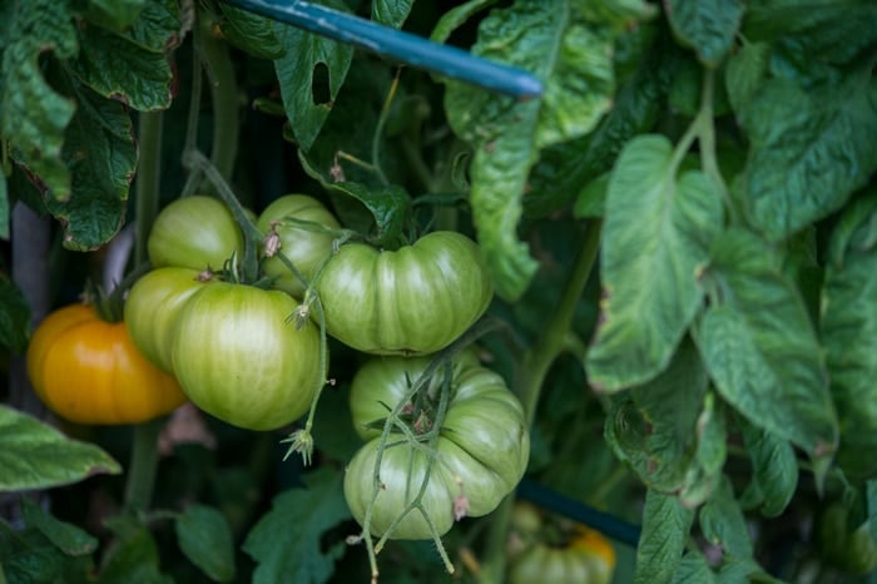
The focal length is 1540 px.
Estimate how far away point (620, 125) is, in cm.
64.2
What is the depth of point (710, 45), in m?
0.595
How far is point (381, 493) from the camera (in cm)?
69.4
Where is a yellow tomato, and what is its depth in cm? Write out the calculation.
Pixel: (95, 371)
Edge pixels: (33, 337), (169, 410)
Apparent span = sqrt((169 - 33)^2 + (410 - 337)^2) = 154 px
Physical span ≈ 8.0 cm
Depth = focal length * physical span / apparent span = 1540 * 8.0 / 154 = 80.0 cm
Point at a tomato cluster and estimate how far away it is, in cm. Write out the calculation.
Pixel: (286, 349)
Edge pixels: (57, 315), (526, 431)
Apparent span = sqrt((526 - 57)^2 + (431 - 315)^2) = 483 px
Physical span ≈ 22.0 cm
Depth = focal length * physical span / apparent span = 1540 * 22.0 / 483 = 70.1 cm
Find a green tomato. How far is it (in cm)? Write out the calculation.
Pixel: (459, 448)
Edge pixels: (345, 494), (520, 405)
Apparent span = sqrt((520 - 345)^2 + (494 - 405)^2) = 196 px
Physical span ≈ 9.0 cm
Depth = focal length * physical span / apparent span = 1540 * 9.0 / 196 = 70.7 cm
